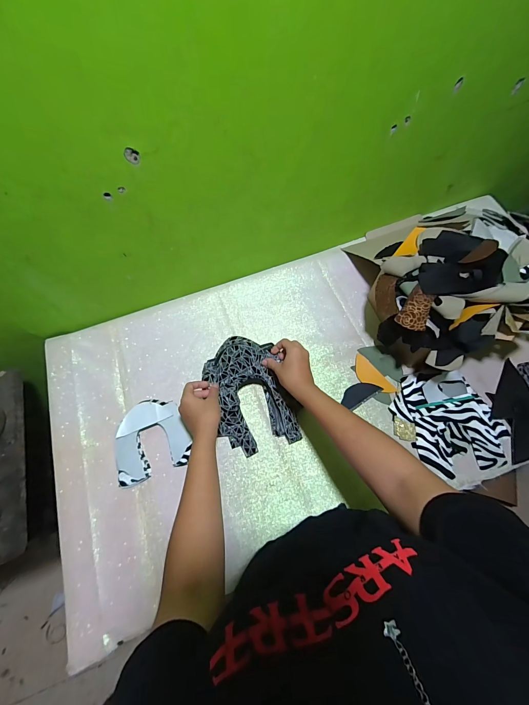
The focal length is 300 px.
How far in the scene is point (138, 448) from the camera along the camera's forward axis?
584 mm

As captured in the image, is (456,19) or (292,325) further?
(292,325)

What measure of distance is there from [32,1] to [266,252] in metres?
0.488

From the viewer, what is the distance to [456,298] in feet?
1.698

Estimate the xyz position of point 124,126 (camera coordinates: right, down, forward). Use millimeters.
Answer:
(-186, -300, 394)

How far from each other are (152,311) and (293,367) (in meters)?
0.401

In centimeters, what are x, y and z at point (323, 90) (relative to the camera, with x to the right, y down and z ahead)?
(8.8, -38.9, 44.2)

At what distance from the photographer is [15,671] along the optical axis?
3.288 ft

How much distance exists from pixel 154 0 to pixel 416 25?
0.353 meters

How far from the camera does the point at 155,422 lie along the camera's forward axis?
23.35 inches

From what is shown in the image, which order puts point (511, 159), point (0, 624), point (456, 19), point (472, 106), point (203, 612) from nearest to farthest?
1. point (203, 612)
2. point (456, 19)
3. point (472, 106)
4. point (511, 159)
5. point (0, 624)

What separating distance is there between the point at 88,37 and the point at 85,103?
6.5cm

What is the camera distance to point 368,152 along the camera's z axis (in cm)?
56.3

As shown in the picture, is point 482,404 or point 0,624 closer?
point 482,404

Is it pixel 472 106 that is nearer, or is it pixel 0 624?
pixel 472 106

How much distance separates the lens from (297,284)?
0.730 meters

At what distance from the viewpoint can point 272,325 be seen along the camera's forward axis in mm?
696

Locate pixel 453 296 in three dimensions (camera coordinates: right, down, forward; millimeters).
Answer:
(331, -98, 519)

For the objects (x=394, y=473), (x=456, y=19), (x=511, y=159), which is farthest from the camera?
(x=511, y=159)

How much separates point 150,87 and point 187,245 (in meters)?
0.261

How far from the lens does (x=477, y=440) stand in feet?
1.848

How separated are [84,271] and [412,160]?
27.79 inches

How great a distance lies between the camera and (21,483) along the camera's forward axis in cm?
58.7
